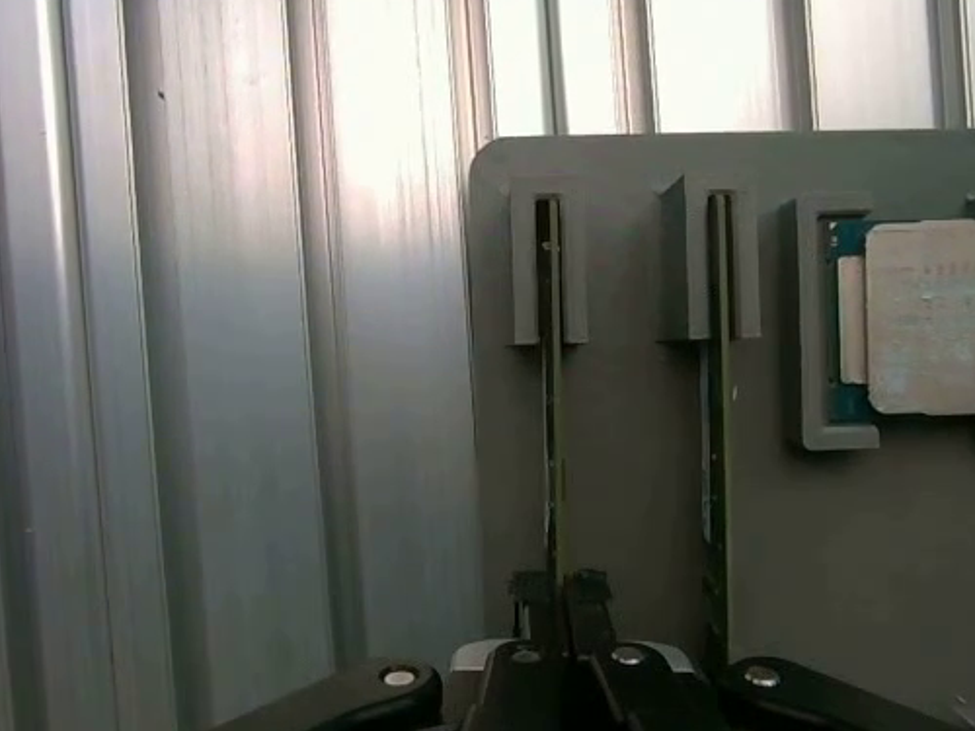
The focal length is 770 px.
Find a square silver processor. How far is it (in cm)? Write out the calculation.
Pixel: (958, 295)
Opposite edges: (957, 221), (957, 414)
Apparent size = 414 − 221 = 193 px
Real size ≈ 4.3 cm
Distance = focal length × real size ÷ apparent size = 770 × 4.3 ÷ 193 = 17.2 cm
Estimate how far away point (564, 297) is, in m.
0.160
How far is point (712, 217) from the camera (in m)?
0.157
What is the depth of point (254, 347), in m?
0.187
